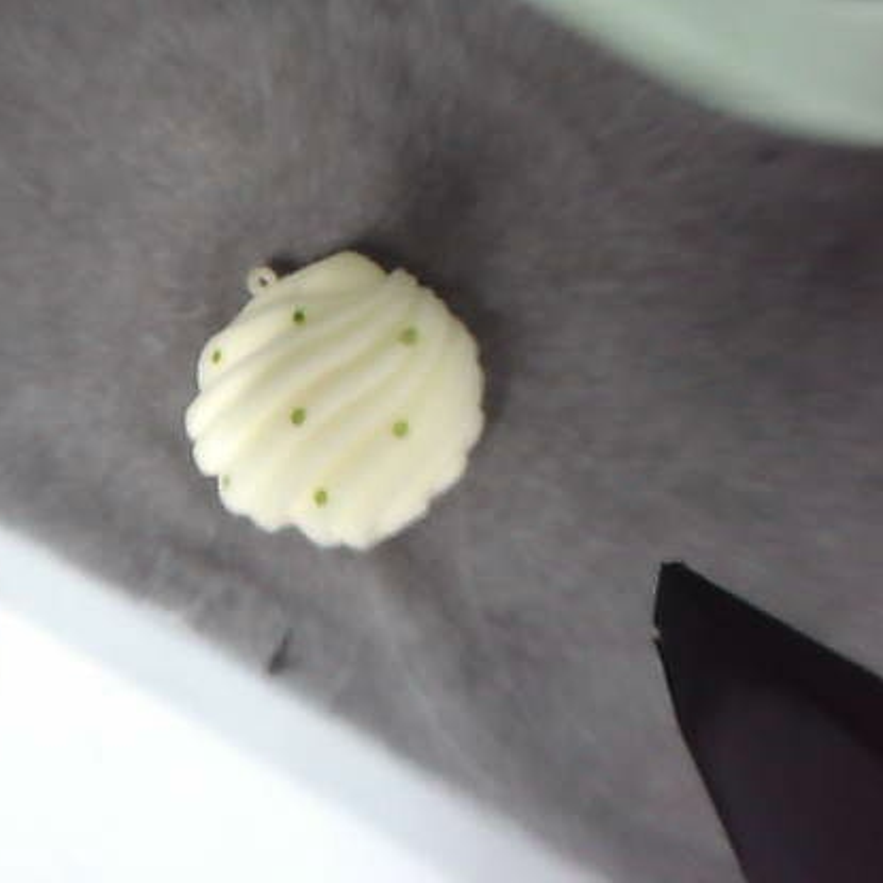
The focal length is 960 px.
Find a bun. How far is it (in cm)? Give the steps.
Pixel: (339, 394)
Opposite edges: (203, 349), (471, 452)
Apparent span = sqrt((471 - 203)**2 + (452 - 349)**2) = 287 px
Real span ~ 5.4 cm
Distance from the camera = focal length * real span / apparent span = 960 * 5.4 / 287 = 18.1 cm
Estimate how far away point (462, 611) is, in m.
0.206
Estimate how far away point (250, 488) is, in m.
0.176
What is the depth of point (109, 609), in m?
0.211
